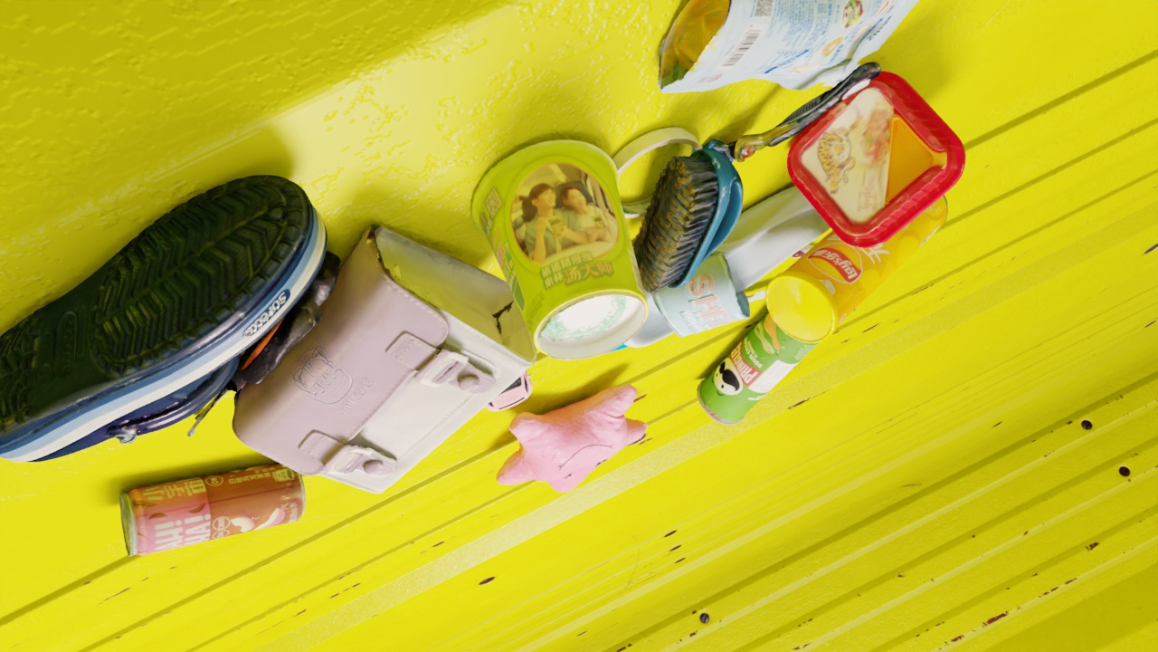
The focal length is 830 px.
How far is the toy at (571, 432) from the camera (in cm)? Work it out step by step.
Opposite edges: (500, 469), (647, 426)
Physical size across the line of sight ~ 18.0 cm
Size in the image = sqrt((647 - 500)**2 + (469 - 426)**2) = 153 px
Depth = focal length * physical size / size in the image = 830 * 18.0 / 153 = 97.6 cm
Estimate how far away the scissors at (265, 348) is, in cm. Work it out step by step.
Opposite edges: (337, 255), (192, 434)
Physical size across the line of sight ~ 16.8 cm
Size in the image = sqrt((337 - 192)**2 + (434 - 255)**2) = 230 px
Depth = focal length * physical size / size in the image = 830 * 16.8 / 230 = 60.6 cm
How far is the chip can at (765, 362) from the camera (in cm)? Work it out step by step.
Opposite edges: (787, 333), (707, 414)
Physical size across the line of sight ~ 13.7 cm
Size in the image = sqrt((787 - 707)**2 + (414 - 333)**2) = 114 px
Depth = focal length * physical size / size in the image = 830 * 13.7 / 114 = 99.7 cm
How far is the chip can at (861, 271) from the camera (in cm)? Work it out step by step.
Opposite edges: (778, 327), (942, 198)
Physical size across the line of sight ~ 19.8 cm
Size in the image = sqrt((942 - 778)**2 + (327 - 198)**2) = 209 px
Depth = focal length * physical size / size in the image = 830 * 19.8 / 209 = 78.6 cm
